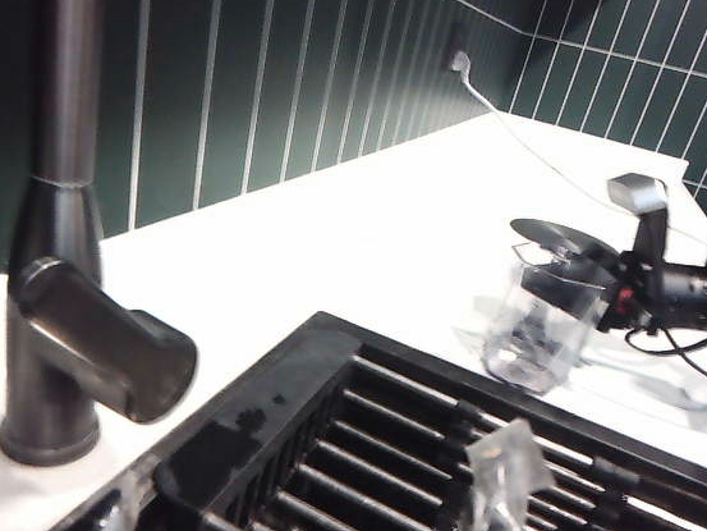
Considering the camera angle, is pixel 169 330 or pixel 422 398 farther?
pixel 422 398

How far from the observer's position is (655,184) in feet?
1.576

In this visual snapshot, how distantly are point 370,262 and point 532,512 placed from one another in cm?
30.4

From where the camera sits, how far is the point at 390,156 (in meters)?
0.964

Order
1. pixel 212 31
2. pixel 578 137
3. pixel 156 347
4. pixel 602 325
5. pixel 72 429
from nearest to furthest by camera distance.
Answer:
pixel 156 347
pixel 72 429
pixel 212 31
pixel 602 325
pixel 578 137

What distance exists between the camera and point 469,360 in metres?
0.490

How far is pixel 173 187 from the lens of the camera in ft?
1.498

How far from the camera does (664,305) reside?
474mm

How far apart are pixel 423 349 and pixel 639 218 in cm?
20.8

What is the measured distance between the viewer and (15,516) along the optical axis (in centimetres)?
25.7

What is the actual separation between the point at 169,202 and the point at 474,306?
0.315m

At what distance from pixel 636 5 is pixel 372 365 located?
1.692m

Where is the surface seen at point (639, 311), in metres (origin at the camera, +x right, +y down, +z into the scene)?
(0.232, 0.037, 0.474)

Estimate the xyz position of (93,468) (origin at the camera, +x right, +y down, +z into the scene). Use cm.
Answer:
(-13.2, 10.3, 29.2)

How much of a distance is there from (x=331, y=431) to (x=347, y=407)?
0.022 m

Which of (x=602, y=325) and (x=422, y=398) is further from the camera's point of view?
(x=602, y=325)

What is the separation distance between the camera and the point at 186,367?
0.848 feet

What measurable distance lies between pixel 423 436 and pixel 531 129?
1.512m

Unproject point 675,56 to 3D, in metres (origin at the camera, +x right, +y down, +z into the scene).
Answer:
(0.924, -0.598, 1.697)

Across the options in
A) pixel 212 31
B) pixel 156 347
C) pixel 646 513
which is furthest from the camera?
pixel 212 31

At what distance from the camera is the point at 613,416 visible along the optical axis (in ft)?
1.510

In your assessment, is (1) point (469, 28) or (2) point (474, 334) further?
(1) point (469, 28)

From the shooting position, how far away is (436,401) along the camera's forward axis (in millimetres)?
435
